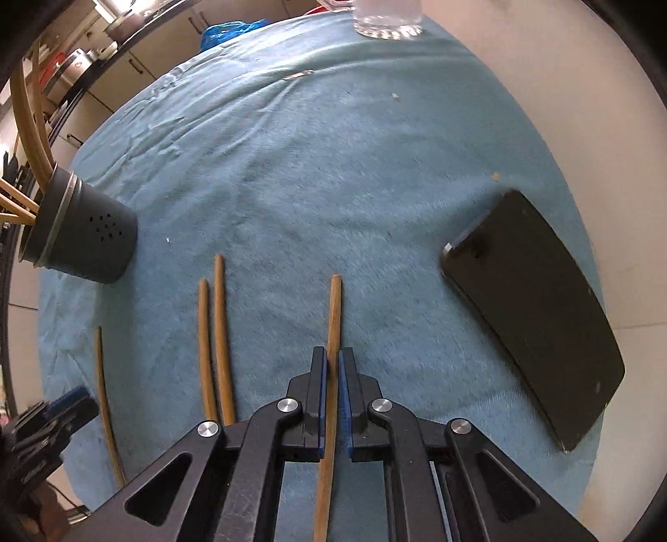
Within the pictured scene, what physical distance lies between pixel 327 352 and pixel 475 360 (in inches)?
3.12

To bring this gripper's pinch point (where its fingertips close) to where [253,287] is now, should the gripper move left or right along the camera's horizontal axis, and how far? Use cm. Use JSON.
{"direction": "left", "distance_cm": 4.5}

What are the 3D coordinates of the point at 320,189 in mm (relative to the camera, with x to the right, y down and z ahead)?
(-5, -60, 148)

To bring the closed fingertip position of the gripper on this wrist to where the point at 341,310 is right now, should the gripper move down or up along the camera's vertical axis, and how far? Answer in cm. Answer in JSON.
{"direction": "up", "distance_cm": 2.5}

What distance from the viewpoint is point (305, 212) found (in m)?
0.147

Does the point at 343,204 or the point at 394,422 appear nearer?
the point at 394,422

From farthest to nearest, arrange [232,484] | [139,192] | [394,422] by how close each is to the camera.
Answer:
[139,192], [394,422], [232,484]

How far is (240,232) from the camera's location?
0.502 ft

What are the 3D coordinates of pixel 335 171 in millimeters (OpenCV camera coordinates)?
(4, -73, 148)

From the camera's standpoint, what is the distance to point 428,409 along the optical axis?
0.382 feet

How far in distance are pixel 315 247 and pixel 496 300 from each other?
103mm

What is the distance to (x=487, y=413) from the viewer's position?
109mm

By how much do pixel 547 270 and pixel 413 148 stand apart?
11.2 centimetres

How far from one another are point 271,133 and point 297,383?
0.561 ft

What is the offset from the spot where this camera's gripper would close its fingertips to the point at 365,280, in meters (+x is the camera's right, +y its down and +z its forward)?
(0.018, -0.040, 0.005)

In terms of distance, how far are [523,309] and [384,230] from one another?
9.0 centimetres

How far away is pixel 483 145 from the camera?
5.26 inches

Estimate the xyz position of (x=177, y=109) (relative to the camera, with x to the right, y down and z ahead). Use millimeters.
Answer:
(-174, -206, 202)

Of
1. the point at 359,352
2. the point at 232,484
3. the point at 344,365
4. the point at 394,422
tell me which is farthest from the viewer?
the point at 359,352

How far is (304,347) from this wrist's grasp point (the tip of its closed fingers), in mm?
15

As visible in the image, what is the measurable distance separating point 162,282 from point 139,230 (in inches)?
2.58

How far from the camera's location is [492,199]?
0.127m

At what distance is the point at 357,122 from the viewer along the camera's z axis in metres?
0.152

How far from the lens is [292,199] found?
150mm

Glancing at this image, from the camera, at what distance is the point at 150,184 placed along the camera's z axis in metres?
0.183

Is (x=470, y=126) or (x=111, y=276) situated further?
(x=111, y=276)

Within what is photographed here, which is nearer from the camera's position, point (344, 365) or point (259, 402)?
point (344, 365)
